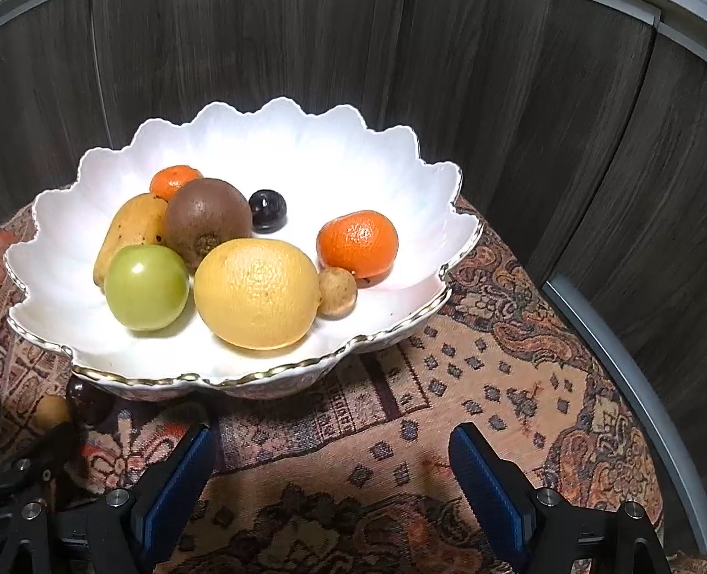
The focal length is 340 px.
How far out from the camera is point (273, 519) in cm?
11.6

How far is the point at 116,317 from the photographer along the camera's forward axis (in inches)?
5.73

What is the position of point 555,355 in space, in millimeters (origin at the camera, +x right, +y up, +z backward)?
(135, -41, -195)

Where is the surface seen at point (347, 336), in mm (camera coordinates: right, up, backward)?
(-3, -24, -164)

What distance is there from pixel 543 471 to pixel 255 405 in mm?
154

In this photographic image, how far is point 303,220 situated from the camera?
0.820 ft

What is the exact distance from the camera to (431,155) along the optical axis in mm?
478

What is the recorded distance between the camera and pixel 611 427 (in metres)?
0.16

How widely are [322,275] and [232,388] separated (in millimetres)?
91

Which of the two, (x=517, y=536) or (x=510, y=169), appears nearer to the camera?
(x=517, y=536)

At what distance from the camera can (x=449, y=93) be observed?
1.324 feet

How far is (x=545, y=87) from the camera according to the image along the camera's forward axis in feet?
0.91

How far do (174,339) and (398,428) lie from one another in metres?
0.13

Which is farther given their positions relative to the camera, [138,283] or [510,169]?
[510,169]

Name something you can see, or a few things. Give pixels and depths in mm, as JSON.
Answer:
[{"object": "yellow-brown fruit", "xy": [128, 232], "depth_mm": 173}]

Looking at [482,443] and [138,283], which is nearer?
[482,443]

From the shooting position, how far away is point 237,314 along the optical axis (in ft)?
0.45

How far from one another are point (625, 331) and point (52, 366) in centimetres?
49.5
